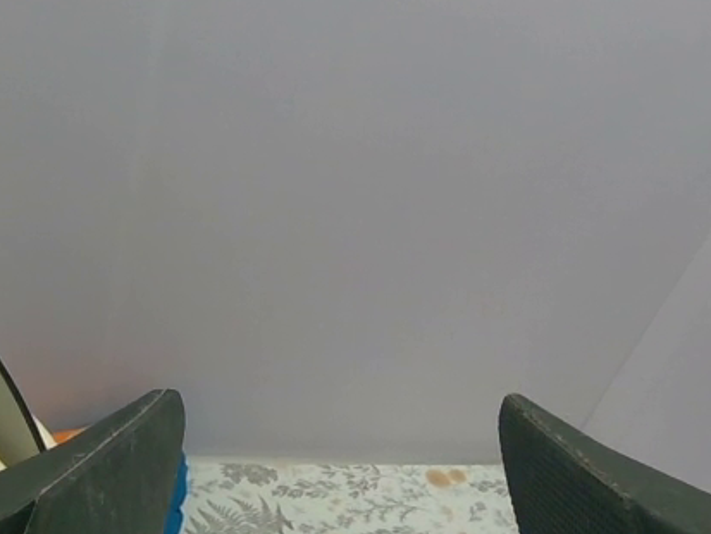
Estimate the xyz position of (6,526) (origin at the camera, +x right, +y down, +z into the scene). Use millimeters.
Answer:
(-39, 29, 72)

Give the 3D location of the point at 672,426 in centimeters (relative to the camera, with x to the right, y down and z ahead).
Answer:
(48.6, 24.4, 102.0)

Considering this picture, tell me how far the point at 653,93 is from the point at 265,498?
2.377 feet

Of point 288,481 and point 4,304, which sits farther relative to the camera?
point 288,481

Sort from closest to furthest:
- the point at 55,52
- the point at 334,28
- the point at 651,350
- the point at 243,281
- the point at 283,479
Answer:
the point at 55,52 < the point at 334,28 < the point at 243,281 < the point at 283,479 < the point at 651,350

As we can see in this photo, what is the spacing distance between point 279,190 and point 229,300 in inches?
6.09

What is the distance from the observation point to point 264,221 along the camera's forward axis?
0.797 metres

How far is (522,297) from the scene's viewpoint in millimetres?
974

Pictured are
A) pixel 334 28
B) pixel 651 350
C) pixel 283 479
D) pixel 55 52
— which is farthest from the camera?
pixel 651 350

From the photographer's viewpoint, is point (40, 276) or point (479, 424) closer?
point (40, 276)

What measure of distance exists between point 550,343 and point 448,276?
23.9 centimetres

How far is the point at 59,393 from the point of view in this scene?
0.829 m

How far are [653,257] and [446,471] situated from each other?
17.87 inches

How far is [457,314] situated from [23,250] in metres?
0.558

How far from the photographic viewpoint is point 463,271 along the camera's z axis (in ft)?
3.013

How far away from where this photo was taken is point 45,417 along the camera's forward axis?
83.9 cm

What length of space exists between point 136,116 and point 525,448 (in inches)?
25.79

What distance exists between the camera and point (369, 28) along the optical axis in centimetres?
72.0

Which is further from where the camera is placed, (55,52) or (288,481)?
(288,481)

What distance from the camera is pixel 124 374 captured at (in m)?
0.844

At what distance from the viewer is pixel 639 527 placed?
7.7 cm

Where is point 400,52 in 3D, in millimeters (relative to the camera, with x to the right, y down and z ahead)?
(48, -227, 742)

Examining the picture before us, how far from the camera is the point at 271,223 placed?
0.801 metres
